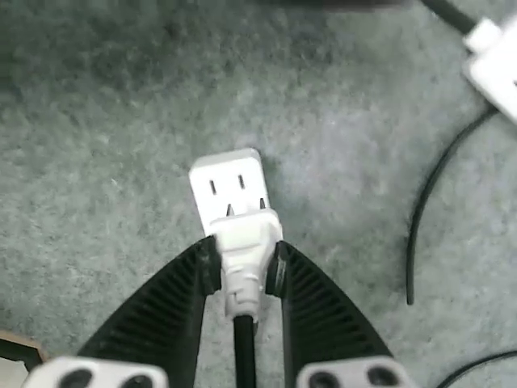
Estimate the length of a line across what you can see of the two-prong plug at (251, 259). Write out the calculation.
Real span ≈ 3.1 cm
Edge pixels: (244, 215), (259, 302)
Span in pixels = √((259 - 244)² + (302 - 215)²) = 88 px
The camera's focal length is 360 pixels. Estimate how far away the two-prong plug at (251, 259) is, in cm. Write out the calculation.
Distance = focal length · real span / span in pixels = 360 · 3.1 / 88 = 12.7 cm
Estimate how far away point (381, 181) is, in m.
0.176
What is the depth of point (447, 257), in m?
0.195
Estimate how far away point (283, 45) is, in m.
0.150
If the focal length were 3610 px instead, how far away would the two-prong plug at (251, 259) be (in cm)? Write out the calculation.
Distance = focal length · real span / span in pixels = 3610 · 3.1 / 88 = 127.2 cm
